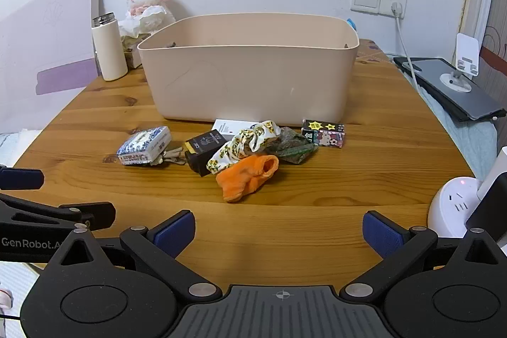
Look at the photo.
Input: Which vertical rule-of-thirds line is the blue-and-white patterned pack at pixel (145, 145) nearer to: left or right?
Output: Left
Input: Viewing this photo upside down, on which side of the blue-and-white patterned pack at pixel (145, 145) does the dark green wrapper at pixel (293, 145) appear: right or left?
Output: Left
